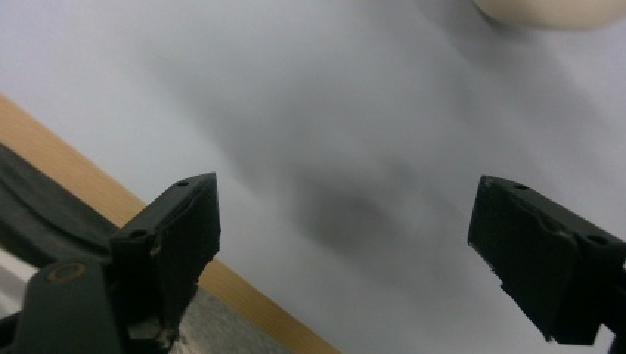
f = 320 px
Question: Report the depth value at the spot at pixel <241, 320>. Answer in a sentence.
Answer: That's 154 mm.

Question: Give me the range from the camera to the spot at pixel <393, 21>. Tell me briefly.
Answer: Estimated at 113 mm.

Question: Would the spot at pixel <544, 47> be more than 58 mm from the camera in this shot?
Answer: yes

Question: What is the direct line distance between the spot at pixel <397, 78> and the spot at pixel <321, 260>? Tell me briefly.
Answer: Roughly 82 mm.

